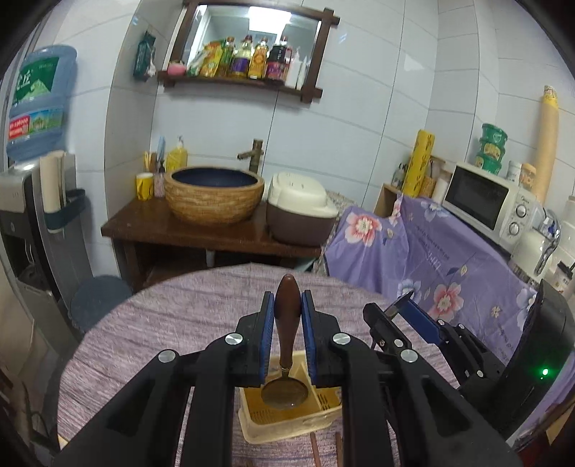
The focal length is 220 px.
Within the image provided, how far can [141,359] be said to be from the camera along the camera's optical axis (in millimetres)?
268

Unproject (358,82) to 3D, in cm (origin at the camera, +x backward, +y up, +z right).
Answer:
(-88.1, 82.5, 36.5)

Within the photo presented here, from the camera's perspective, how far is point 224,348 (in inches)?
2.80

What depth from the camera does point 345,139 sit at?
1035 millimetres

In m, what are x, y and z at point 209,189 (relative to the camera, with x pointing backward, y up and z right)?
(-0.636, 0.160, -0.241)

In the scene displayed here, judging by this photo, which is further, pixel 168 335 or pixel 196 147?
pixel 196 147

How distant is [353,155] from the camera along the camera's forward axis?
108.7 cm

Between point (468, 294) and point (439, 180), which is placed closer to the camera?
point (468, 294)

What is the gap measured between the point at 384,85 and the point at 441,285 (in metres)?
1.043

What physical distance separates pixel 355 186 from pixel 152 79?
3.948 feet

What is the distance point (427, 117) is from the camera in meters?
1.005

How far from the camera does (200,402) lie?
4.6 cm

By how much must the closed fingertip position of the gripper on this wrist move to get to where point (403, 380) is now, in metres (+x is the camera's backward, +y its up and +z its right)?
(0.076, -0.011, 0.038)

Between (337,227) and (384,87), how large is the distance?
87.0cm

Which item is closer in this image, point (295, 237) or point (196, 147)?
point (295, 237)

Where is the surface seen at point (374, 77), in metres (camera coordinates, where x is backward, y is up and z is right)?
(-0.870, 0.876, 0.463)

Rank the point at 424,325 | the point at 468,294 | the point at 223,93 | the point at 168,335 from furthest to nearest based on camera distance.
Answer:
the point at 223,93, the point at 468,294, the point at 168,335, the point at 424,325

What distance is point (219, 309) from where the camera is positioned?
41.9cm

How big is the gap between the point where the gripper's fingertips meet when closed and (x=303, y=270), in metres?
0.672

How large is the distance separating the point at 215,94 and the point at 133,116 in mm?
394

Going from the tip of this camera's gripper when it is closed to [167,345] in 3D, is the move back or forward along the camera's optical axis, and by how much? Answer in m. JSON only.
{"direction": "forward", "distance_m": 0.181}

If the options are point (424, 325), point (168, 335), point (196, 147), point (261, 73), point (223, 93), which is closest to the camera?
point (424, 325)

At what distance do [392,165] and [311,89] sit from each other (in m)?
0.647

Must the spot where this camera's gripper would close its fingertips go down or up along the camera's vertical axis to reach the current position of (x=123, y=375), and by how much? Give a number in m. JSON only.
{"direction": "down", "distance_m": 0.181}

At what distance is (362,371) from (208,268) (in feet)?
3.125

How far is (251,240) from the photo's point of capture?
0.702m

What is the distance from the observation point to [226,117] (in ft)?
2.920
